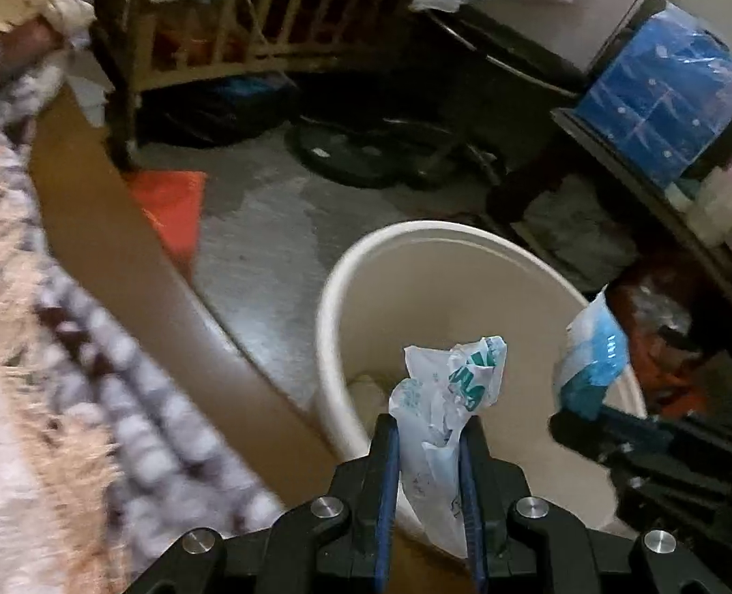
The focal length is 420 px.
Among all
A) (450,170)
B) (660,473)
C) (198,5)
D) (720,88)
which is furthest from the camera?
(450,170)

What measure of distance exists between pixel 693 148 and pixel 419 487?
889 mm

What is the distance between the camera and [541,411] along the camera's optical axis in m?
0.377

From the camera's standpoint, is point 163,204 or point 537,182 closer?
point 163,204

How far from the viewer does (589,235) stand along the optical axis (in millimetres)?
864

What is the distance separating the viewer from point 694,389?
761 mm

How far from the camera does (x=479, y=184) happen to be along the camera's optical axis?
1.312m

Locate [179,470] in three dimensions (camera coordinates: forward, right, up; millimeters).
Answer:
(148, -78, -67)

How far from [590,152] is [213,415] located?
866 millimetres

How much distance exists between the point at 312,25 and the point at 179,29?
363 mm

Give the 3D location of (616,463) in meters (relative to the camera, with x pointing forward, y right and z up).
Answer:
(0.148, 0.106, -0.072)

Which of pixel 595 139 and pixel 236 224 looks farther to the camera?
pixel 236 224

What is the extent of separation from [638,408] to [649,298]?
761 millimetres

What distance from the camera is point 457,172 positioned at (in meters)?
1.278

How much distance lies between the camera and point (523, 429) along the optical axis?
39.5 centimetres

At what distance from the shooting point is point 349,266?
25.9 centimetres

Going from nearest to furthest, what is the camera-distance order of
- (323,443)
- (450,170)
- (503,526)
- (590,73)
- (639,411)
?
(503,526)
(323,443)
(639,411)
(590,73)
(450,170)

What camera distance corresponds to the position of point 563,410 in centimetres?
18.4

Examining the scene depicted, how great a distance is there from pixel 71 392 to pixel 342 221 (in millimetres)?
871

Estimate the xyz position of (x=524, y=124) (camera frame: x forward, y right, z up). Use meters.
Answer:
(1.148, 0.465, 0.538)

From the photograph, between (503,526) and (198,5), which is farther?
(198,5)

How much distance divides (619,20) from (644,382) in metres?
0.906

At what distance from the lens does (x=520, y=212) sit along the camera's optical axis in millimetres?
993
